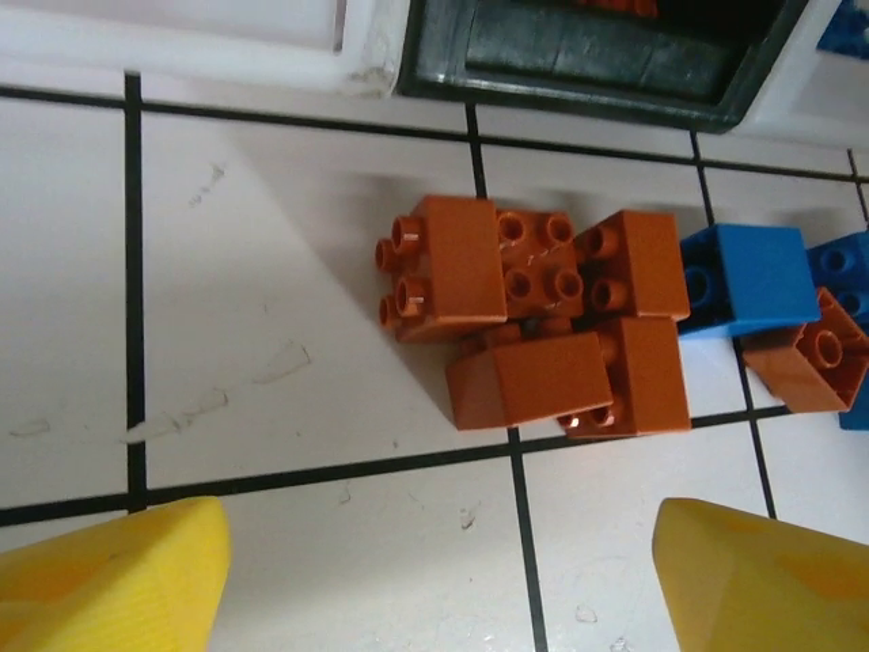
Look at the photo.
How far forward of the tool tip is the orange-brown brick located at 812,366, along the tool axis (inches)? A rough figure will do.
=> ~4 inches
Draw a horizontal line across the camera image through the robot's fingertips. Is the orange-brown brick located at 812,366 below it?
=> No
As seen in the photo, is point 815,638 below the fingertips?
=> Yes
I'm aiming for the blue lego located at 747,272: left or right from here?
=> Right
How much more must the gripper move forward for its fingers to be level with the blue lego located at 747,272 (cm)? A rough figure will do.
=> ~9 centimeters
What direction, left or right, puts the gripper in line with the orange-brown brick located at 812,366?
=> Right
